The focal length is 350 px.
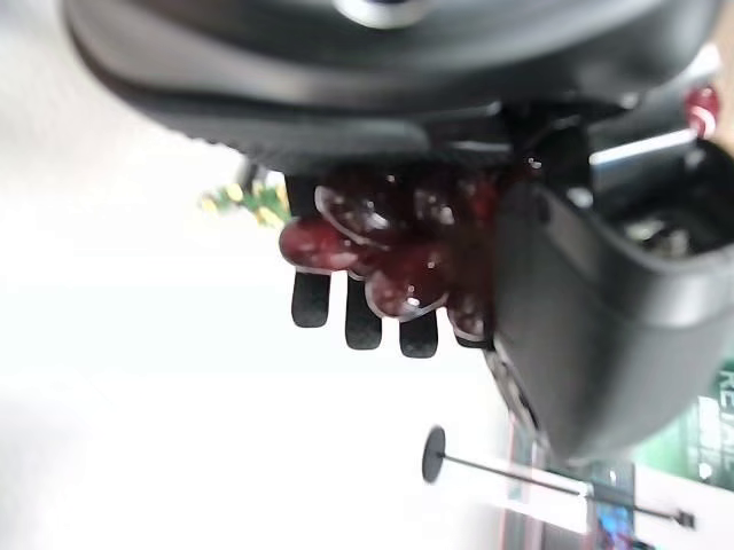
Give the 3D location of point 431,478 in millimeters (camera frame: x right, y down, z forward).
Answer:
(198, 811, 1483)

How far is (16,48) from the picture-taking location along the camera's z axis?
41.6 cm

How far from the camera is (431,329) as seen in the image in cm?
11.6

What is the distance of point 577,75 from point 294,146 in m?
0.046

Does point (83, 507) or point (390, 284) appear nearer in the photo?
point (390, 284)

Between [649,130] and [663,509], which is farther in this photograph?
[663,509]

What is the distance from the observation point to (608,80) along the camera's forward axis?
46mm

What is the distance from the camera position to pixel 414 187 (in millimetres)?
77

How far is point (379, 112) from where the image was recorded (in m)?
0.052

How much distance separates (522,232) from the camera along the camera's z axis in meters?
0.058

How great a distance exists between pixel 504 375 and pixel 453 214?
4.2 cm

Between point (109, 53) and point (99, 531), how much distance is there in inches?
29.44

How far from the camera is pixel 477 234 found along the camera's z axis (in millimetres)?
74

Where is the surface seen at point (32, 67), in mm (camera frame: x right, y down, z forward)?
(-446, -279, 431)

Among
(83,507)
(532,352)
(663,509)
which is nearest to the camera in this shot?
(532,352)

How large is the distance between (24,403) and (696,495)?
5.966ft

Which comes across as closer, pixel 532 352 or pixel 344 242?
pixel 532 352

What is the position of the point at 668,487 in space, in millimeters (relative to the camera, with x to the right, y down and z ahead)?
(1027, 728, 1266)

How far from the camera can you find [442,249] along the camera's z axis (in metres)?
0.083

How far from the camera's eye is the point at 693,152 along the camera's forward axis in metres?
0.047

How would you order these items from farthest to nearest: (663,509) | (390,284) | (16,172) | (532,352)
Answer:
(663,509)
(16,172)
(390,284)
(532,352)

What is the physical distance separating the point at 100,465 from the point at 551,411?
69.8 centimetres
